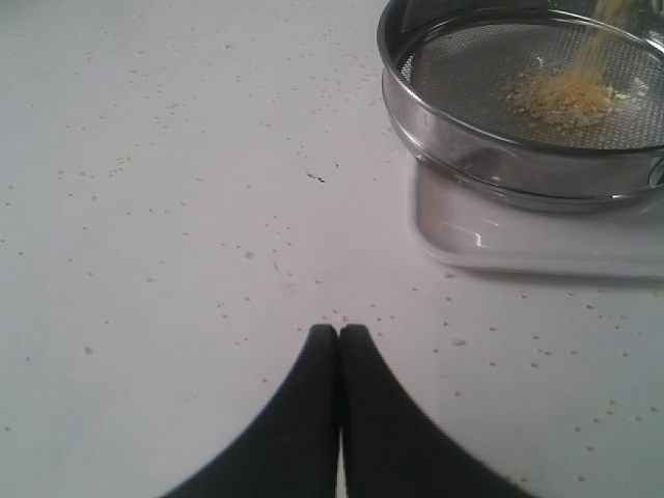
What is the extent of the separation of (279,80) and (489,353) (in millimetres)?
256

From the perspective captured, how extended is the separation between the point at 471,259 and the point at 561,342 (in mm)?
57

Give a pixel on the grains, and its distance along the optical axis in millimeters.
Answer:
(565, 99), 302 millimeters

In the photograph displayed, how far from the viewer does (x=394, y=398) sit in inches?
3.30

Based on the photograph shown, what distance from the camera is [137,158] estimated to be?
13.66 inches

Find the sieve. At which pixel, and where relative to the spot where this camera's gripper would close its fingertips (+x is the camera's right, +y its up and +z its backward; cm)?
[488,156], offset (7.7, 6.7, -13.6)

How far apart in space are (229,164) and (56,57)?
223 mm

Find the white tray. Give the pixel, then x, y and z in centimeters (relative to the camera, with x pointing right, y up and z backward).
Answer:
[519,248], at (10.0, -1.2, -27.2)

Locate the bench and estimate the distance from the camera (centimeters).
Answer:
(157, 208), 31.5 centimeters

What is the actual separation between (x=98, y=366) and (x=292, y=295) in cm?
9.9

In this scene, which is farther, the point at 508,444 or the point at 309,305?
the point at 309,305

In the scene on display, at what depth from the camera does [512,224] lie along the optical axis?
0.924 feet

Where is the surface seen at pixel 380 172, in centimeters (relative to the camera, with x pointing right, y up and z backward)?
(3.1, 3.3, -31.9)

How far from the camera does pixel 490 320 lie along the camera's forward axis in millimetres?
248

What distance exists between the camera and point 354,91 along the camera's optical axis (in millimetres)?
374

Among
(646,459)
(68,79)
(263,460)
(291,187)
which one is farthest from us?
(68,79)

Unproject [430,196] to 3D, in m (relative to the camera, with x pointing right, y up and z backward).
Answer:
(0.058, 0.017, -0.299)

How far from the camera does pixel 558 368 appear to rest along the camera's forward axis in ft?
0.752

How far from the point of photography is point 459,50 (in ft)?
1.217

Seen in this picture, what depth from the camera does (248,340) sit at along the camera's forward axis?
251mm

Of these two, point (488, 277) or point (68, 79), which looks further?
point (68, 79)
